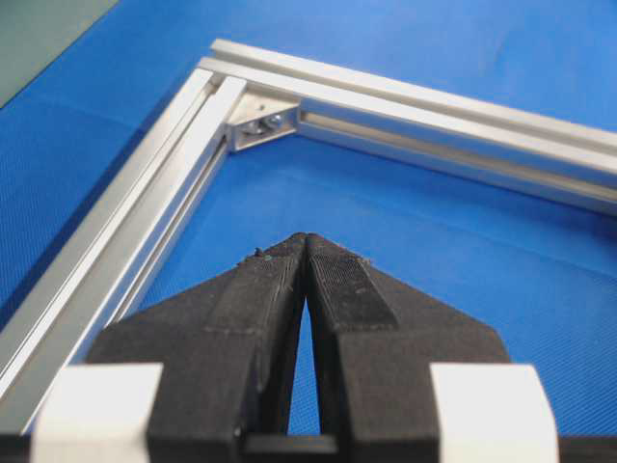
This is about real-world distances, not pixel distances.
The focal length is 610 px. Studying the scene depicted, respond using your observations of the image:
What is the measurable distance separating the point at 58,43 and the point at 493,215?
0.271 metres

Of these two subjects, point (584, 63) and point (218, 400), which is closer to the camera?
point (218, 400)

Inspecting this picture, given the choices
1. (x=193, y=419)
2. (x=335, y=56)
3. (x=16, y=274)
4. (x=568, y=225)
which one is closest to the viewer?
(x=193, y=419)

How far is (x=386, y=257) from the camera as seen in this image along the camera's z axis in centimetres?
28.2

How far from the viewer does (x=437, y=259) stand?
0.282 m

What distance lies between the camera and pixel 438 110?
1.032 feet

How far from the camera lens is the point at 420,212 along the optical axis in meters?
0.300

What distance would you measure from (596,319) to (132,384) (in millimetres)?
252

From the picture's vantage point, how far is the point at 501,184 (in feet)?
1.028

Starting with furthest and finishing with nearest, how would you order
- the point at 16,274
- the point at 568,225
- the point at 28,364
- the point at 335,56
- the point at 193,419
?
the point at 335,56 → the point at 568,225 → the point at 16,274 → the point at 28,364 → the point at 193,419

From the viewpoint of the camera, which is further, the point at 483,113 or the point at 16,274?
the point at 483,113

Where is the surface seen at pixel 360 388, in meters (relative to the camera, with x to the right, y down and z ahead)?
(0.007, 0.017, 0.065)

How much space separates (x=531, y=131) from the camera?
1.003 feet

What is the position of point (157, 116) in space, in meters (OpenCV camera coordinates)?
(-0.076, -0.061, 0.334)

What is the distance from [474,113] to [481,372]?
10.32 inches

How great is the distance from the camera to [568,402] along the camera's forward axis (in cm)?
24.2

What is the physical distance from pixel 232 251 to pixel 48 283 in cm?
8.1

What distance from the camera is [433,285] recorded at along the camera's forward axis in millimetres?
273

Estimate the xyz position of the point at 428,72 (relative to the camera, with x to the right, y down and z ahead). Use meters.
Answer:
(0.080, -0.094, 0.374)

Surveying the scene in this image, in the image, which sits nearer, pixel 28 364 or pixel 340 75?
pixel 28 364

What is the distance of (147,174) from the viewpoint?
0.271 meters

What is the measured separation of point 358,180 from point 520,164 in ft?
0.266
